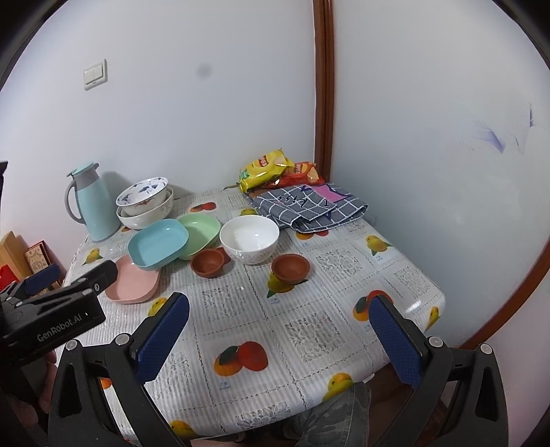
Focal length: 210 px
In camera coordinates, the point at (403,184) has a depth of 51.8 cm.
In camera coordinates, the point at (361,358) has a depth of 26.8 cm.
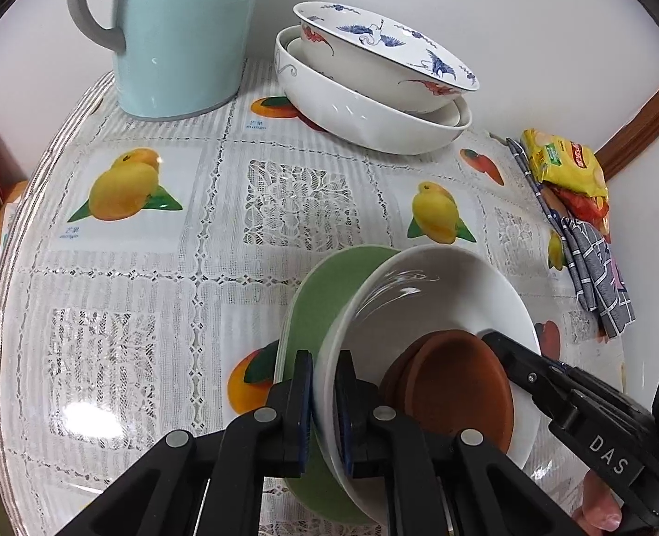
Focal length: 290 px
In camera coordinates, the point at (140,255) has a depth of 14.1 cm.
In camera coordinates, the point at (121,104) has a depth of 17.4 cm.
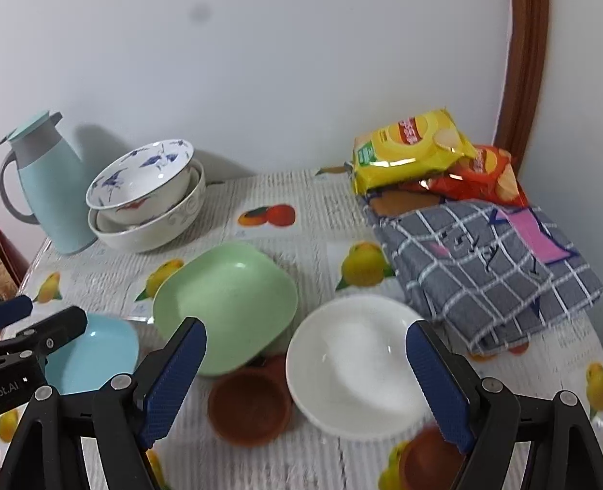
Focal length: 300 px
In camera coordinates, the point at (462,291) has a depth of 24.1 cm.
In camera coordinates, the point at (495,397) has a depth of 6.4 cm.
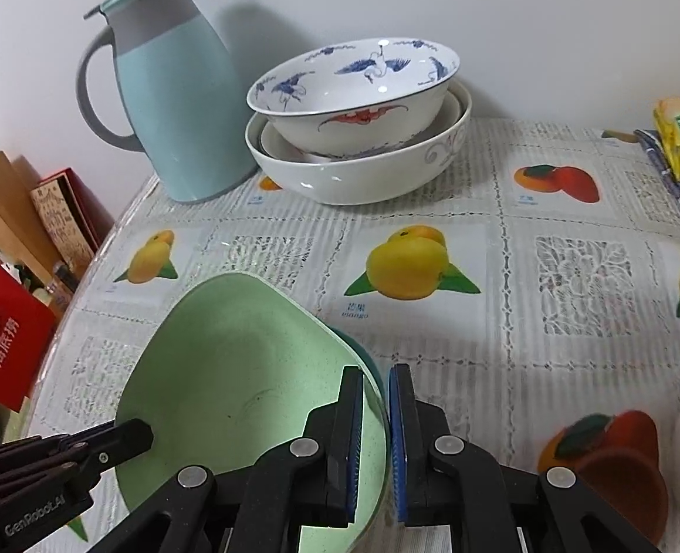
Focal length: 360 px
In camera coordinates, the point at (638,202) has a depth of 24.2 cm.
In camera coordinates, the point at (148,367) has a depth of 17.7 cm.
